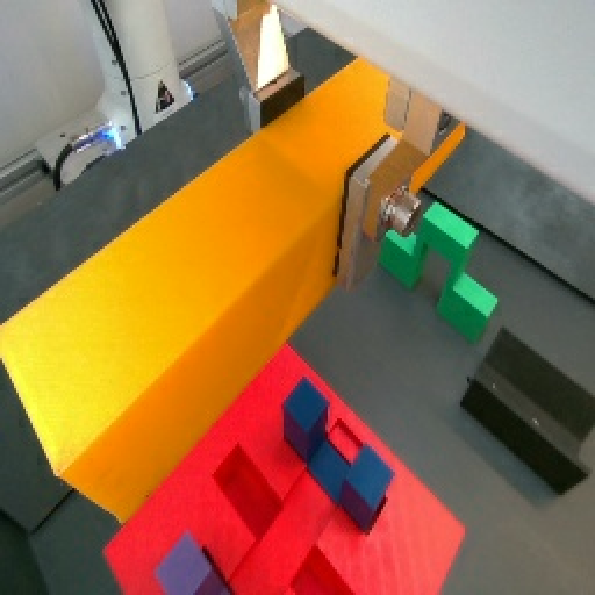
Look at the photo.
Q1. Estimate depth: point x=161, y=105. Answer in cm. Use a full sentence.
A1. The camera sees point x=161, y=105 at a depth of 55.8 centimetres.

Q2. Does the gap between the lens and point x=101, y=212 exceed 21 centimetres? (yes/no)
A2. yes

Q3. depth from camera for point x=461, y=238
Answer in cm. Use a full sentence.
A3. From the look of it, point x=461, y=238 is 42.9 centimetres from the camera.

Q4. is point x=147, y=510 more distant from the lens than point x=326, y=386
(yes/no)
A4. no

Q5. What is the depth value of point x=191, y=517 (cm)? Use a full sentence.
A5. In camera coordinates, point x=191, y=517 has a depth of 33.1 centimetres.

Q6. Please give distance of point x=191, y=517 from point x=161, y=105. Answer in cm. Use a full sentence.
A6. The actual distance between point x=191, y=517 and point x=161, y=105 is close to 45.1 centimetres.

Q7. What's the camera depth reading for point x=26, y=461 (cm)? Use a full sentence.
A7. Point x=26, y=461 appears at a camera distance of 37.0 centimetres.

